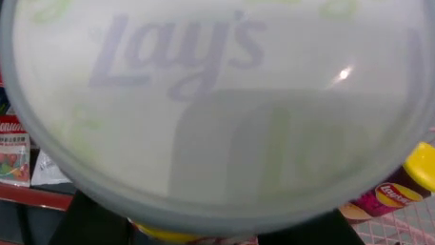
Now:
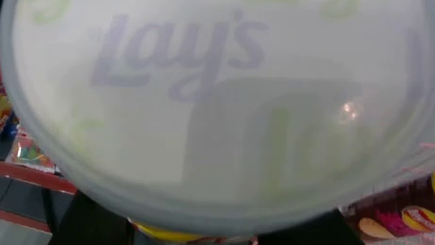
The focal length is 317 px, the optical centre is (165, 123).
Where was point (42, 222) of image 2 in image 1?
[19, 244]
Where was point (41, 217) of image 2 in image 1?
[17, 239]
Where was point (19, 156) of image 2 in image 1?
out of view
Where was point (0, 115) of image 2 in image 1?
out of view
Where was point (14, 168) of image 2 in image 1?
out of view
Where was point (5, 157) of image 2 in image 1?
out of view
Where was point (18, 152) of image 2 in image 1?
out of view
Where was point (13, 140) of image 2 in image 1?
out of view
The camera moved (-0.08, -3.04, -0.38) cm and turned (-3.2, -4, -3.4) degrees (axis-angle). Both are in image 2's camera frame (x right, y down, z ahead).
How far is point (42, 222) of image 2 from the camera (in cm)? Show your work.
Match in image 1: (19, 244)
Lens distortion: small
Without the rotation = (19, 244) rotated by (3.2, 4, 3.4) degrees = (41, 213)
Parallax in y = 213 - 222 = -9 px, too small to triangulate
Depth ≈ 106.9 cm
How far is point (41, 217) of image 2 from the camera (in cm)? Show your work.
Match in image 1: (17, 239)
Lens distortion: small
Without the rotation = (17, 239) rotated by (3.2, 4, 3.4) degrees = (40, 208)
Parallax in y = 208 - 217 = -9 px, too small to triangulate
Depth ≈ 107.4 cm
